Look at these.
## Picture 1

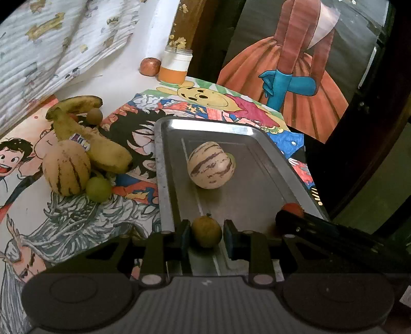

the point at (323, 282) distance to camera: 50 millimeters
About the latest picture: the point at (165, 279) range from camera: 59 millimeters
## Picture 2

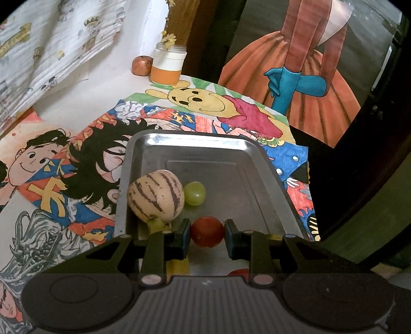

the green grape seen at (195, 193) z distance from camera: 200 millimeters
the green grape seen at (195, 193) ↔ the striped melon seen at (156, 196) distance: 56 millimeters
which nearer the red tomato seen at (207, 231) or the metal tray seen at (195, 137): the red tomato
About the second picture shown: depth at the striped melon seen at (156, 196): 153 millimeters
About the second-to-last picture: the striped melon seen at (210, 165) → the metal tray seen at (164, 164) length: 57 millimeters
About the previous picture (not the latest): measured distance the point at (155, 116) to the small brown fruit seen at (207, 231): 244 millimeters
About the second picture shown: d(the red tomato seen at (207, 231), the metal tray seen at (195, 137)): 178 millimeters
